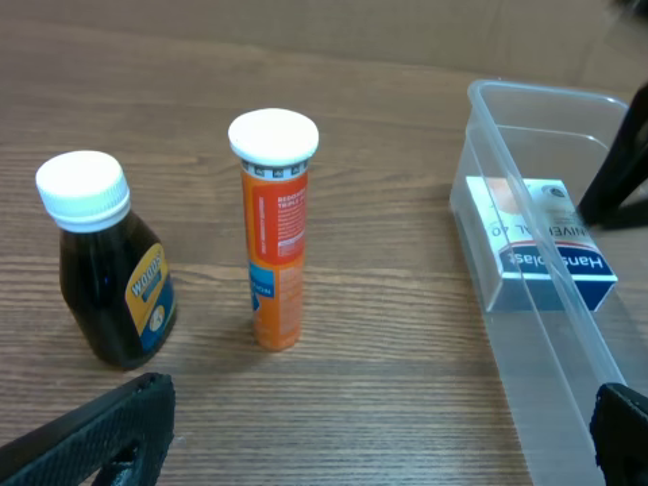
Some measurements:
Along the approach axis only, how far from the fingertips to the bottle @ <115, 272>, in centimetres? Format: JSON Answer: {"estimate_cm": 9.4}
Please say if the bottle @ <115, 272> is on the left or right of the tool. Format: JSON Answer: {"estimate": "left"}
